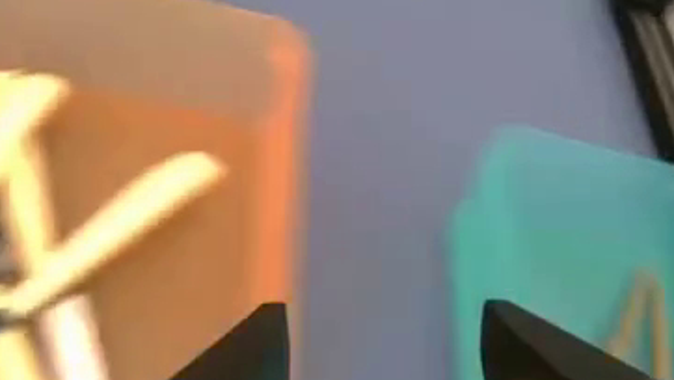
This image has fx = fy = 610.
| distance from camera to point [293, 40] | 291 millimeters |
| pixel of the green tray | [602, 220] |
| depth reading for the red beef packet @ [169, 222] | Not visible |
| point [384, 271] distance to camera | 314 millimeters |
